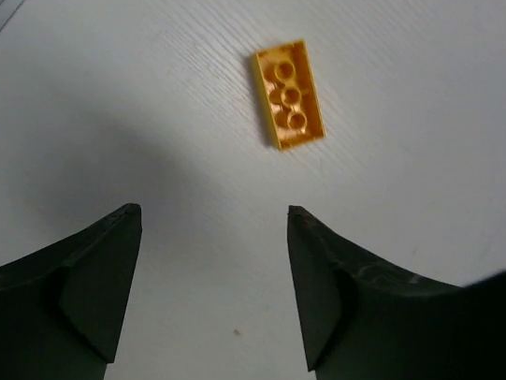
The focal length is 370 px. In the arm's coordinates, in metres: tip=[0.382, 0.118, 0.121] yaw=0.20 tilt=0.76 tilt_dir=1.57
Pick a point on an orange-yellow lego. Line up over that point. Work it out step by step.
Orange-yellow lego: pixel (281, 67)
Spot straight below the gripper: (190, 175)
Error right in the image ~ 0.057 m
Error up in the image ~ 0.071 m
Image right, in the arm's axes = (cos(yaw), sin(yaw)) = (cos(0.20), sin(0.20)) = (0.980, 0.199)
Image up, in the arm's axes = (-sin(yaw), cos(yaw)) = (-0.199, 0.980)
Move = error right * image right + error up * image up = 0.057 * (0.980, 0.199) + 0.071 * (-0.199, 0.980) = (0.042, 0.081) m
Target = tip + move = (0.382, 0.118) + (0.042, 0.081) = (0.424, 0.199) m
Distance to move = sqrt(0.042**2 + 0.081**2) = 0.091 m
Already lined up (within 0.02 m)? 0.091 >= 0.02, so no
